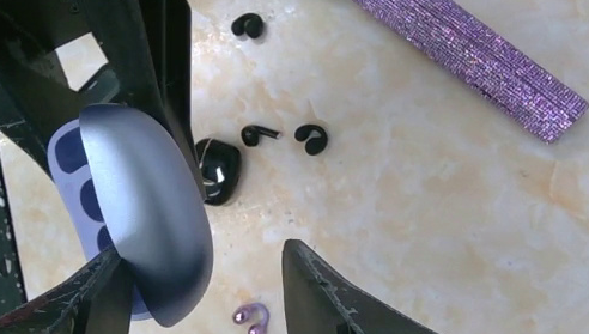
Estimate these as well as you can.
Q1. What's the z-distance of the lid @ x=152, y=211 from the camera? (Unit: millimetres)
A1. Approximately 123 mm.

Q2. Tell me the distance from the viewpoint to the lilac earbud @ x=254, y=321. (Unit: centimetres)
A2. 42.1 cm from the camera.

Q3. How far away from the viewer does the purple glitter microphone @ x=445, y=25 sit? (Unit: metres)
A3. About 0.378 m.

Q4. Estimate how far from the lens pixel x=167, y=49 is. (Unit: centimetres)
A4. The depth is 18.3 cm.

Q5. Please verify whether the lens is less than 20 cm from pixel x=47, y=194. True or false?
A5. False.

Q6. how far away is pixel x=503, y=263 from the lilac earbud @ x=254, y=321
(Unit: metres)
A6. They're about 0.193 m apart.

